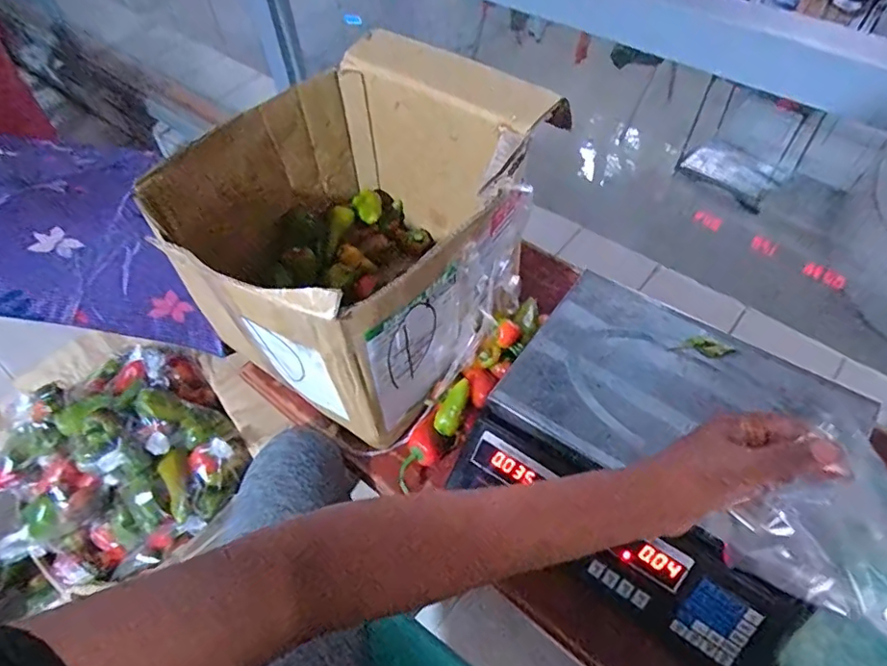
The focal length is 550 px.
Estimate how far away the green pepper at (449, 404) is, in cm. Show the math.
Edge pixels: (463, 377), (441, 435)
True size ≈ 7.5 cm
Apparent size = √((463 - 441)² + (435 - 377)²) = 62 px
Depth = focal length · true size / apparent size = 550 · 7.5 / 62 = 66.5 cm
